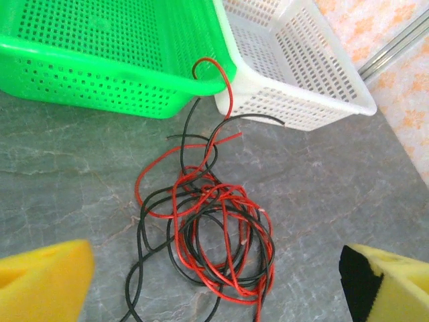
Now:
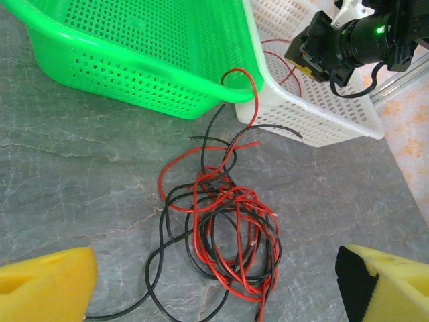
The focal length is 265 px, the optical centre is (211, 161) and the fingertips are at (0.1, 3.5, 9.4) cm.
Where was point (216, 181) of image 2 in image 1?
[198, 180]
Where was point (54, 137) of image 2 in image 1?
[15, 155]
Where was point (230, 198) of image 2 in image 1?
[213, 197]
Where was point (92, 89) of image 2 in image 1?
[53, 99]
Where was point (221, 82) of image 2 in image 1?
[193, 75]
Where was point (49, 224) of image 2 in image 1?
[13, 250]
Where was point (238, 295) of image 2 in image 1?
[231, 300]
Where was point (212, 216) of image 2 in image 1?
[195, 218]
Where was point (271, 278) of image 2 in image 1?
[266, 277]
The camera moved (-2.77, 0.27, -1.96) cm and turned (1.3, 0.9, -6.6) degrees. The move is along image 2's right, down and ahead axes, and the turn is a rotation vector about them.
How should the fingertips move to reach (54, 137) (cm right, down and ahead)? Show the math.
Same point in image 1: (15, 155)
Lens distortion: small
Corrected for the turn = (15, 155) rotated by (-1.3, -0.9, 6.6) degrees = (10, 138)
Shift in x = 10 - 54 = -44 px
Pixels from centre = 10 - 211 = -201 px
Depth = (focal length · move right - pixels from centre · move ahead) / shift = (265 · (-2.77) - (-201) · (-1.96)) / (-44) = (-734.05 - 393.96) / (-44) = -1128.01 / (-44) = 25.6 cm
Right of the camera ≈ -15.3 cm
Down from the camera ≈ -2.3 cm
From the fingertips = (right, down, depth) - fingertips = (-15.3, -2.3, 25.6) - (0.1, 3.5, 9.4) = (-15.4, -5.8, 16.2) cm
If I closed now, would that point be between the fingertips? no
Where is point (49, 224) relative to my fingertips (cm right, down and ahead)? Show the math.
Same point in image 1: (13, 250)
Lens distortion: small
Corrected for the turn = (13, 250) rotated by (-1.3, -0.9, 6.6) degrees = (-4, 234)
Shift in x = -4 - 49 = -53 px
Pixels from centre = -4 - 211 = -215 px
Depth = (focal length · move right - pixels from centre · move ahead) / shift = (265 · (-2.77) - (-215) · (-1.96)) / (-53) = (-734.05 - 421.4) / (-53) = -1155.45 / (-53) = 21.8 cm
Right of the camera ≈ -13.5 cm
Down from the camera ≈ 5.3 cm
From the fingertips = (right, down, depth) - fingertips = (-13.5, 5.3, 21.8) - (0.1, 3.5, 9.4) = (-13.6, 1.8, 12.4) cm
If I closed now, would that point be between the fingertips? no
